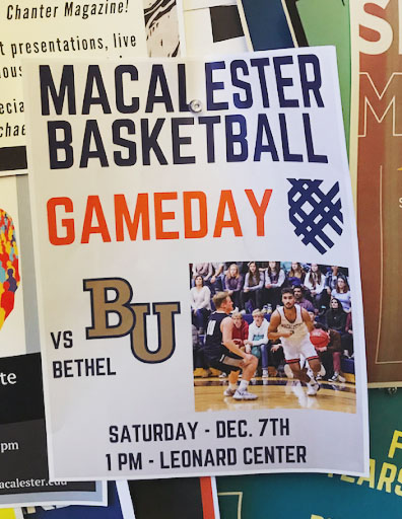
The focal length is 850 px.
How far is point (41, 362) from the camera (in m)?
0.57
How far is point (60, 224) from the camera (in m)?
0.56
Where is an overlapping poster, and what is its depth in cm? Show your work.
Pixel: (144, 270)
Edges: (175, 60), (214, 473)
Size in the image = sqrt((214 - 175)**2 + (473 - 60)**2) = 415 px
Physical size ~ 27.8 cm
Depth = focal length * physical size / size in the image = 850 * 27.8 / 415 = 56.9 cm
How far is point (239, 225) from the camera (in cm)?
56.5
